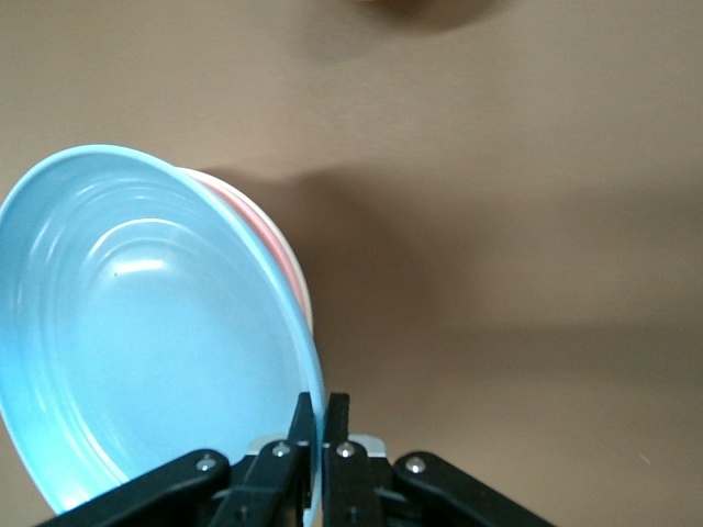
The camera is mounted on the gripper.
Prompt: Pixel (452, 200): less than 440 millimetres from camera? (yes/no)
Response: Yes.

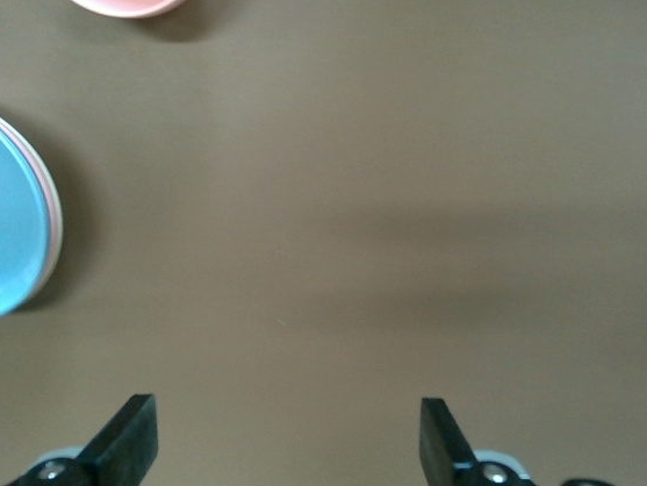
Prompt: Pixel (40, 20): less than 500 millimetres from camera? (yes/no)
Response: Yes.

